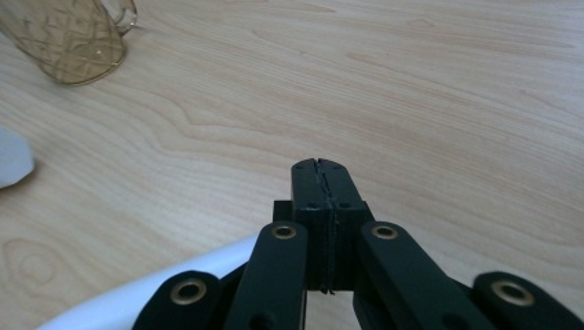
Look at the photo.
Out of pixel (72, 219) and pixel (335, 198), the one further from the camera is pixel (72, 219).
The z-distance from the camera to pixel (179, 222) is seven inches.
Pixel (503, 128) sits seven inches from the camera.
